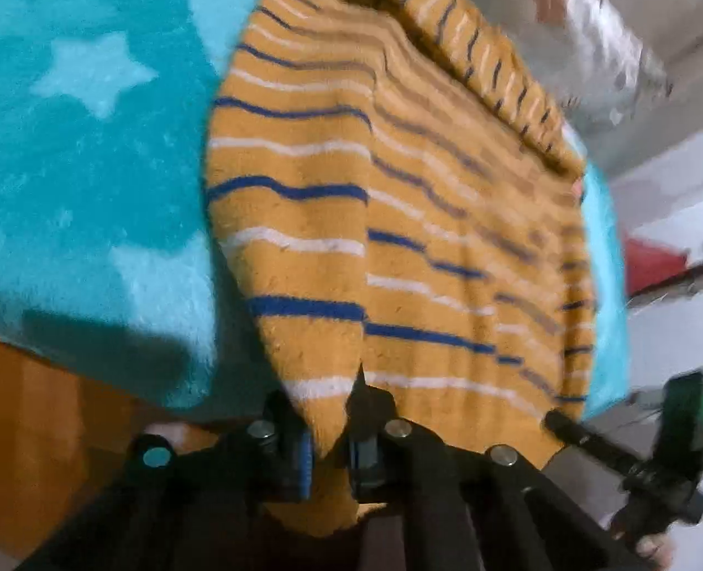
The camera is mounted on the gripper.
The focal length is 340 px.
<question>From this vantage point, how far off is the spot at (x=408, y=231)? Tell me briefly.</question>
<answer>Maybe 16.5 cm.</answer>
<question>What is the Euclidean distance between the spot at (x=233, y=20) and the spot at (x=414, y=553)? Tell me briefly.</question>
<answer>~23.5 cm</answer>
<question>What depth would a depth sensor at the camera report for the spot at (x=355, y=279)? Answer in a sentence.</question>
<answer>That's 11.3 cm.</answer>
